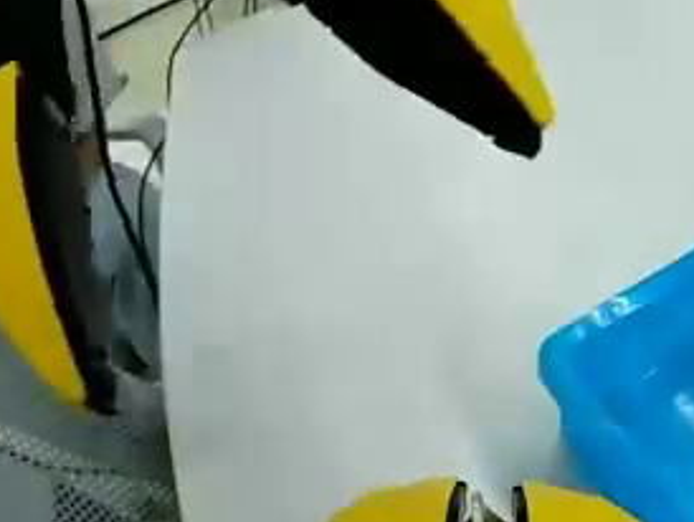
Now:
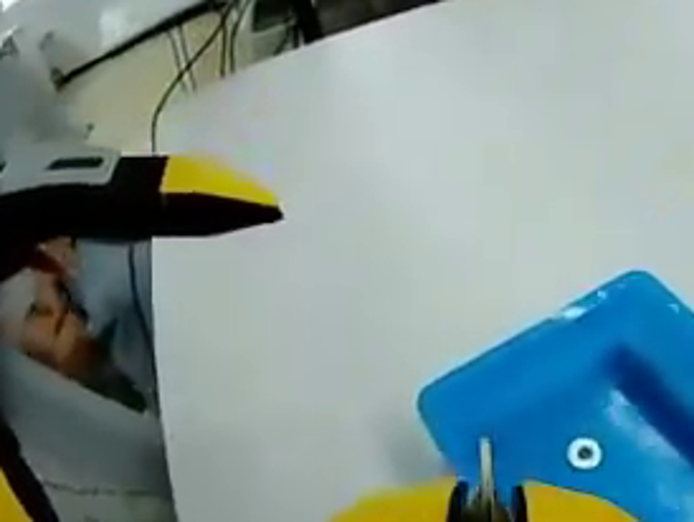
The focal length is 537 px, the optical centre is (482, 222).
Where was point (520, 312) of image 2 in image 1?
[628, 256]
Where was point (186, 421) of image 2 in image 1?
[197, 392]
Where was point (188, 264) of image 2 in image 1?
[207, 204]
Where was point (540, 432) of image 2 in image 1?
[673, 402]
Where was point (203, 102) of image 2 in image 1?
[228, 41]
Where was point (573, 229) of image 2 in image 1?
[676, 165]
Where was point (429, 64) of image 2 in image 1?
hidden
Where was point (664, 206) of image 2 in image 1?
out of view
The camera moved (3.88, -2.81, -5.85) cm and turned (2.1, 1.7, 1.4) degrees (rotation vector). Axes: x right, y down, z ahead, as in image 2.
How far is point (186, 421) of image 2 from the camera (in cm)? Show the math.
Same point in image 1: (197, 392)
Lens distortion: too large to triangulate
Depth by eye ≈ 25.8 cm
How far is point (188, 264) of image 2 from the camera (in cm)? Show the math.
Same point in image 1: (207, 204)
Lens distortion: too large to triangulate
Depth by eye ≈ 35.8 cm
